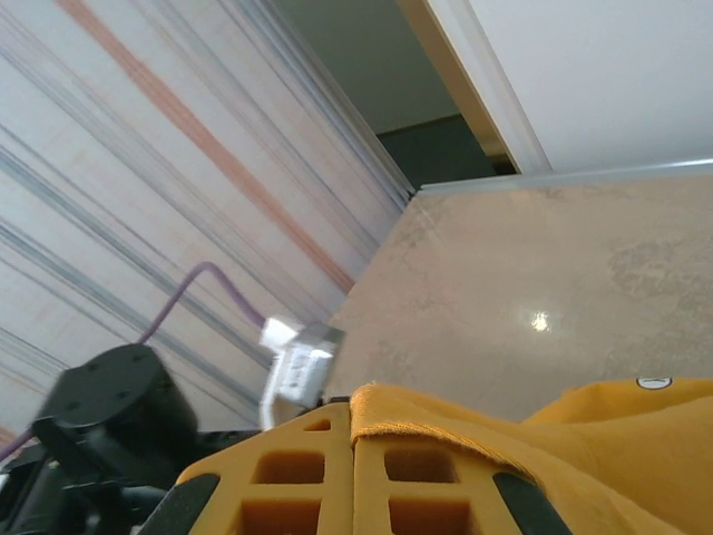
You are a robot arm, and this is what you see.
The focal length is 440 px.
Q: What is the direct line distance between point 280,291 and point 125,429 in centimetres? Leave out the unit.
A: 62.9
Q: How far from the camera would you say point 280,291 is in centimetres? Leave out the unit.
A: 84.6
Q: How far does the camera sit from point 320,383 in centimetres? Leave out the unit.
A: 25.3
